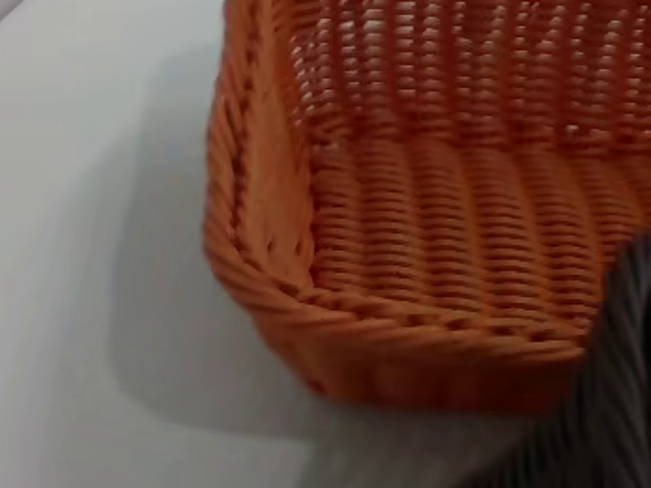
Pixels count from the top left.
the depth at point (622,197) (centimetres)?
Depth: 51.0 cm.
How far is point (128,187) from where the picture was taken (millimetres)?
Depth: 505 mm.
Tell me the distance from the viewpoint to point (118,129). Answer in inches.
20.8 in.
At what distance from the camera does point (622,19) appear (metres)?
Estimated at 0.499 m.
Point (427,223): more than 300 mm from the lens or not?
Yes.
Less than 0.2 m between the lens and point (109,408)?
No.
